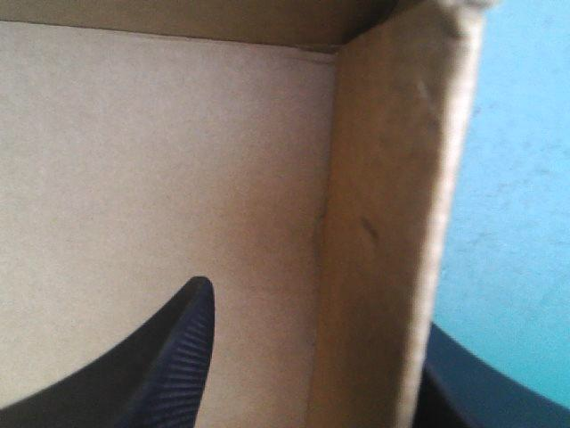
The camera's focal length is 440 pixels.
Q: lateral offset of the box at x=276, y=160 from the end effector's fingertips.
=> left by 0.4cm
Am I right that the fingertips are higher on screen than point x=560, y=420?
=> yes
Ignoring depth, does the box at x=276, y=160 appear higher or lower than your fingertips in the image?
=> higher
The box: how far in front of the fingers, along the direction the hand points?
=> approximately 5.6cm
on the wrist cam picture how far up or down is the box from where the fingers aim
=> up by 2.6cm
